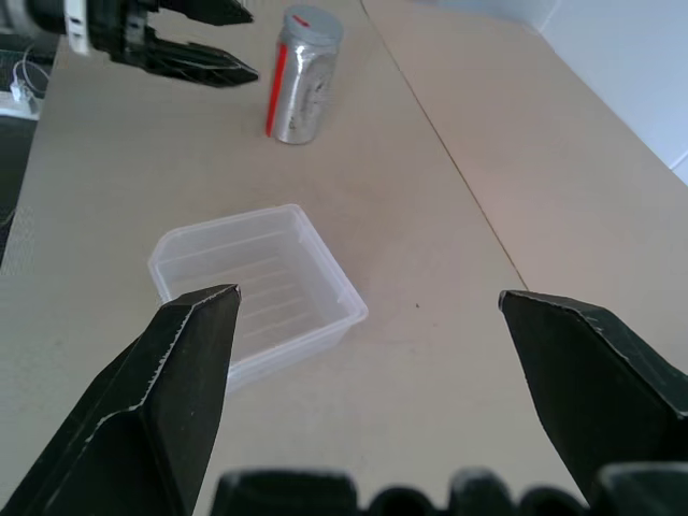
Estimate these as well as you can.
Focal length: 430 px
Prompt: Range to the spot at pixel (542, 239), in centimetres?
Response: About 43.7 centimetres.

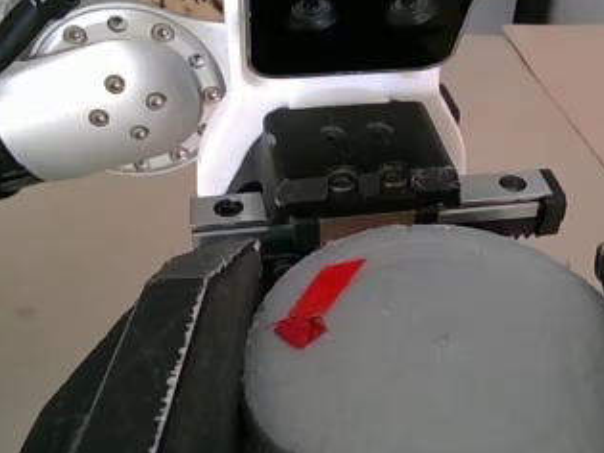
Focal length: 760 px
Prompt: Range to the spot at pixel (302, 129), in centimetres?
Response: About 14.9 centimetres.

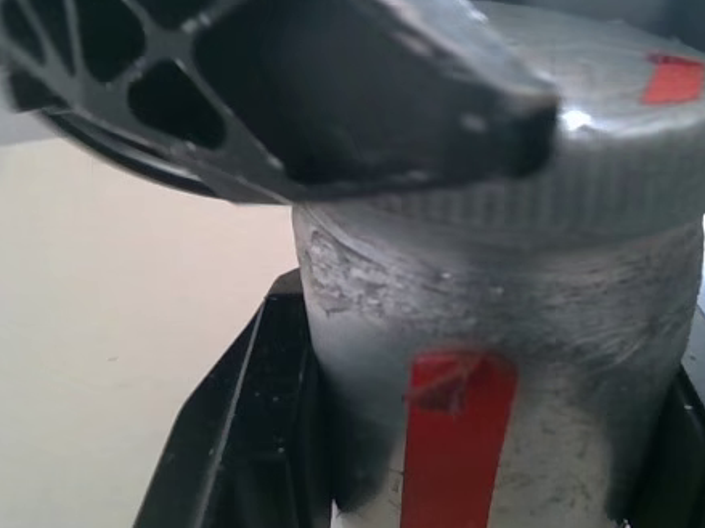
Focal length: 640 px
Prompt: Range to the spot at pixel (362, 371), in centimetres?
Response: About 6.3 centimetres.

